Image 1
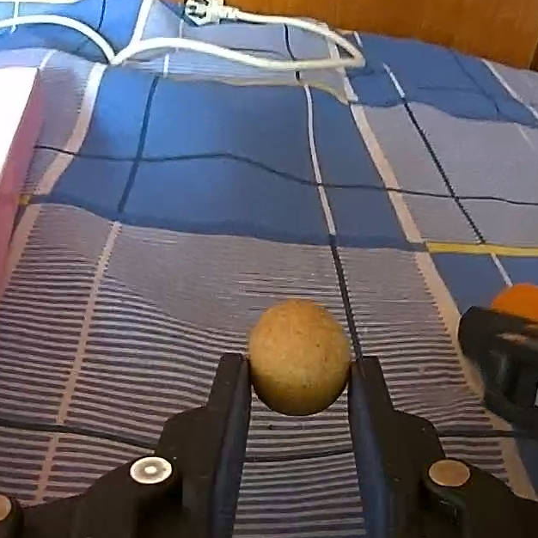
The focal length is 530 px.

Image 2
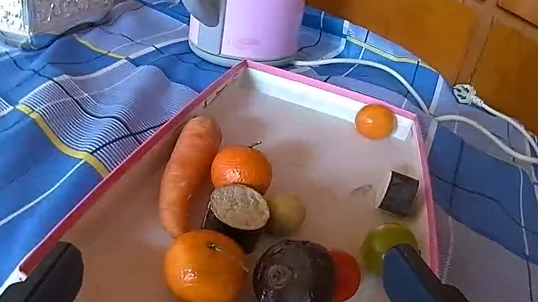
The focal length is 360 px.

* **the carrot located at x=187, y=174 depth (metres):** 0.216
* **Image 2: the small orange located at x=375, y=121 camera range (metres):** 0.315
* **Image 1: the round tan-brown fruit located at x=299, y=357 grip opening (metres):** 0.023
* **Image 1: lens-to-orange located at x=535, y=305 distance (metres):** 0.169
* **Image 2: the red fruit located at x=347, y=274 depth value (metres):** 0.167
